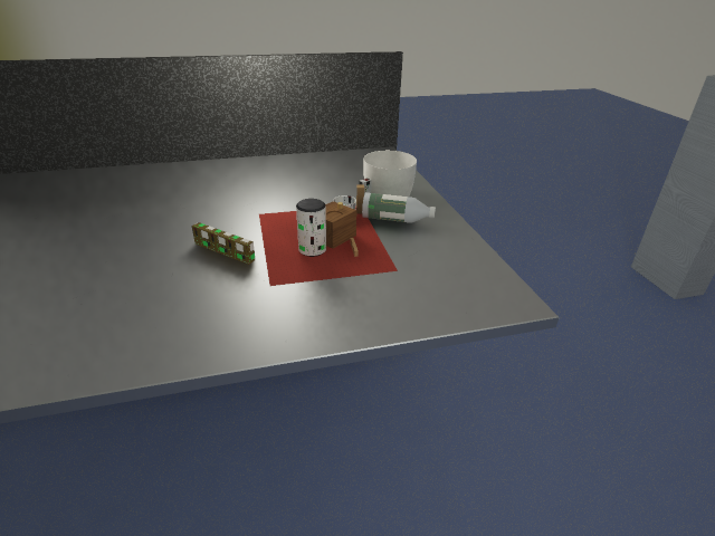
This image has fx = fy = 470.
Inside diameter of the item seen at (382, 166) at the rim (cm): 14.6
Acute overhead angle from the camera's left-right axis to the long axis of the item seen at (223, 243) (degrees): 31
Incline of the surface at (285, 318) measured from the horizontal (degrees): 0
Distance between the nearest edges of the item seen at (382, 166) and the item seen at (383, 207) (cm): 3.3
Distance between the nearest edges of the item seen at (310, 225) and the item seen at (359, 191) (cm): 18.9
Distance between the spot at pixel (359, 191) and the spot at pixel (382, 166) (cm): 19.4
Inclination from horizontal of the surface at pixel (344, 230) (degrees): 90
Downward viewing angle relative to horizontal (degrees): 33
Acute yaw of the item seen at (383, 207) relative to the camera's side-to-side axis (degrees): 12
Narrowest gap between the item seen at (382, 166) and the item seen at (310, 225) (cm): 25.7
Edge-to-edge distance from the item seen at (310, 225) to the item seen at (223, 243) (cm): 10.3
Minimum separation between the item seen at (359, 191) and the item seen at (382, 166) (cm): 4.3
